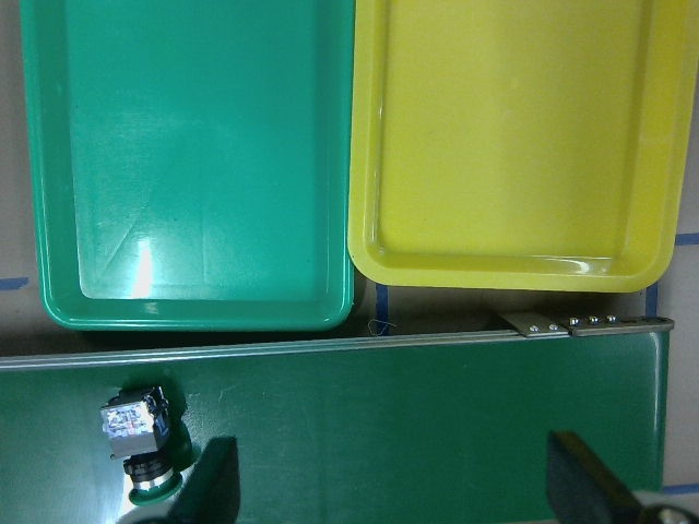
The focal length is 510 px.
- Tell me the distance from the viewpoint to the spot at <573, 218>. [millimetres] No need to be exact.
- 433 mm
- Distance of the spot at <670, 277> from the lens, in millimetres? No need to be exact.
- 445 mm
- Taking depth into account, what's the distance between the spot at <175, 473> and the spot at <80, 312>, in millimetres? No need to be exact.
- 152 mm
